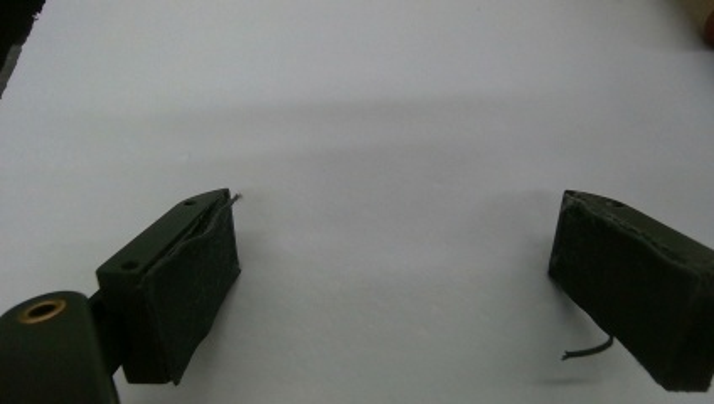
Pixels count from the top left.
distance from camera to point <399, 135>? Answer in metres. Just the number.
0.119
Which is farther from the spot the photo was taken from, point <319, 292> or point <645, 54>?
point <645, 54>
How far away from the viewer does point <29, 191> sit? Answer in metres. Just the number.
0.105
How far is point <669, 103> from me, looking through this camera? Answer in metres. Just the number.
0.123
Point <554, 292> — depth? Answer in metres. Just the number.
0.095
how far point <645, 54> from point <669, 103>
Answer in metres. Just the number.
0.023
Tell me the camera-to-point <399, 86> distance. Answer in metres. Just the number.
0.127
